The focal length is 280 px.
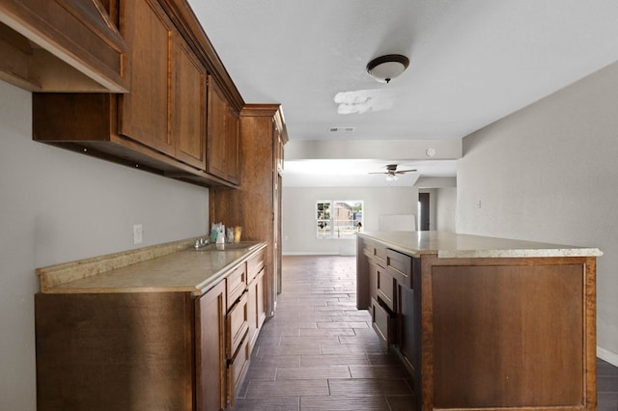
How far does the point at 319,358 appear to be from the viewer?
232 cm

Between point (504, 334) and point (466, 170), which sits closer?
point (504, 334)

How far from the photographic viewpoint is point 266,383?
6.56 ft

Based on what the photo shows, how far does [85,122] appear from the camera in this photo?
1.11 meters

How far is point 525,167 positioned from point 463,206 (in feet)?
4.69

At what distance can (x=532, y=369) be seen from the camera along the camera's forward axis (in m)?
1.62

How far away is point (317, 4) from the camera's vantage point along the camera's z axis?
5.42 ft

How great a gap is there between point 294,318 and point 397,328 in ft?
4.57

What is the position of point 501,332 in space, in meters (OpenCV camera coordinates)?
(1.12, 0.74, 1.63)

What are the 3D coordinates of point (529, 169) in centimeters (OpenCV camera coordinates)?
(259, -43, 329)

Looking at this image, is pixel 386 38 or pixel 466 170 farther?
pixel 466 170

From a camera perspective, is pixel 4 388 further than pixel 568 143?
No

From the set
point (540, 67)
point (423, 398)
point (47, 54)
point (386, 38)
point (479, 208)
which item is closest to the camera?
point (47, 54)

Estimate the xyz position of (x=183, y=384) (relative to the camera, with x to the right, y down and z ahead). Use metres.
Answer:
(-0.51, 0.73, 1.15)

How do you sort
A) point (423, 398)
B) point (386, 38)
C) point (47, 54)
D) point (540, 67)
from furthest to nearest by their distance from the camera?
point (540, 67) > point (386, 38) > point (423, 398) > point (47, 54)

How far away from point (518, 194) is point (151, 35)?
403 cm

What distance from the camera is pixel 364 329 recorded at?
9.41 feet

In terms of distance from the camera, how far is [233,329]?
1659 millimetres

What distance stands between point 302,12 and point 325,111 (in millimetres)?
1725

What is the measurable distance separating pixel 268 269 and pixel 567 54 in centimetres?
321

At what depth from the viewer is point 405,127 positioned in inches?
164

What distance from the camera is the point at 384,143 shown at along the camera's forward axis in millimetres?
4910

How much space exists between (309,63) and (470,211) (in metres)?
3.64
